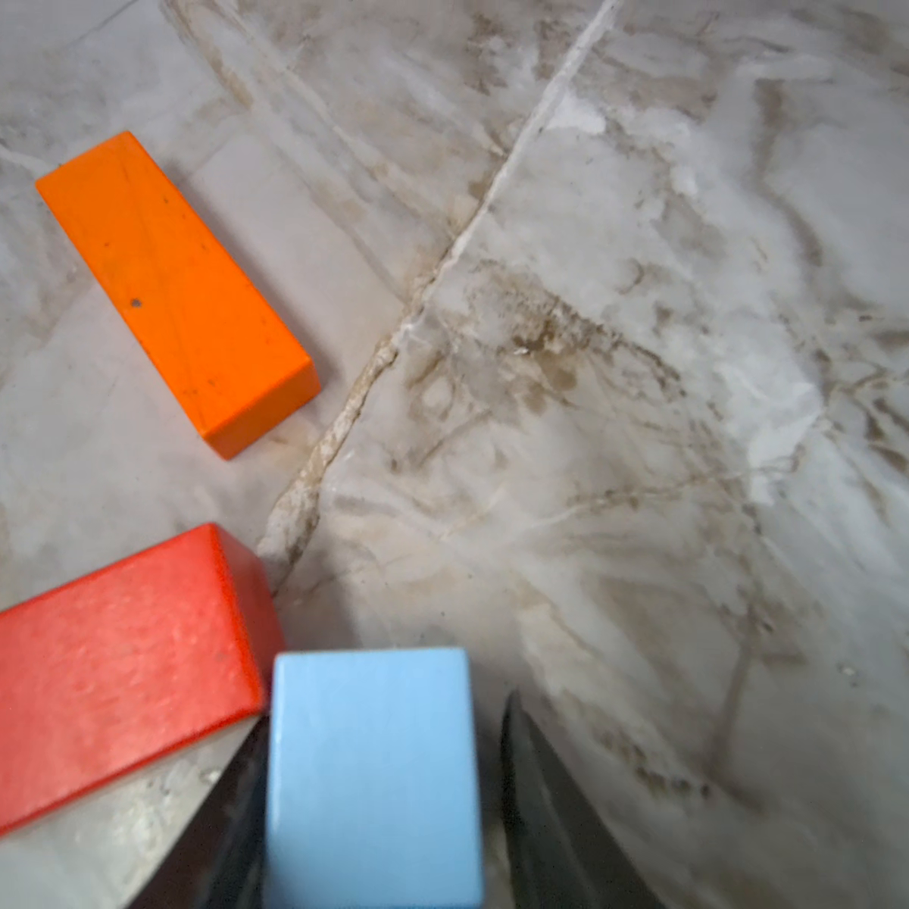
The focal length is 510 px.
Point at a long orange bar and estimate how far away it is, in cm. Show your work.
Position in the image: (226, 354)
Endpoints: (127, 324), (227, 252)
Apparent size = sqrt((227 - 127)**2 + (324 - 252)**2) = 123 px
Actual size ~ 2.8 cm
Depth = focal length * actual size / apparent size = 510 * 2.8 / 123 = 11.6 cm
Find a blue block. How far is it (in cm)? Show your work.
Position in the image: (373, 816)
Endpoints: (268, 783), (477, 777)
Apparent size = sqrt((477 - 268)**2 + (783 - 777)**2) = 209 px
Actual size ~ 2.9 cm
Depth = focal length * actual size / apparent size = 510 * 2.9 / 209 = 7.1 cm
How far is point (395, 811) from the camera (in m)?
0.069
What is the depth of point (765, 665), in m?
0.102
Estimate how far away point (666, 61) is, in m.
0.167
